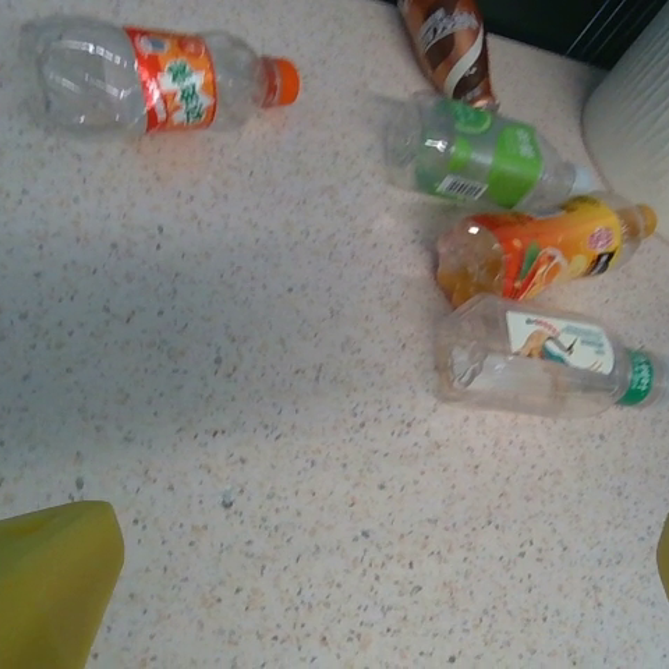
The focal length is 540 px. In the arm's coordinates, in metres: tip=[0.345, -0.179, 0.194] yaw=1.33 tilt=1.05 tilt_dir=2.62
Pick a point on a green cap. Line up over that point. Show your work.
Green cap: at (637, 378)
Spot straight below the gripper: (212, 592)
Offset right in the image ≈ 0.233 m
Offset up in the image ≈ 0.128 m
Image right, in the arm's axes = (cos(yaw), sin(yaw)) = (cos(1.33), sin(1.33)) = (0.238, 0.971)
Image up, in the arm's axes = (-sin(yaw), cos(yaw)) = (-0.971, 0.238)
Move = offset right × image right + offset up × image up = 0.233 × (0.238, 0.971) + 0.128 × (-0.971, 0.238) = (-0.069, 0.257) m
Target = tip + move = (0.345, -0.179) + (-0.069, 0.257) = (0.276, 0.078) m
Length of the move = √((-0.069)² + 0.257²) = 0.266 m
Lined up to begin with (within 0.02 m)? 0.266 ≥ 0.02, so no
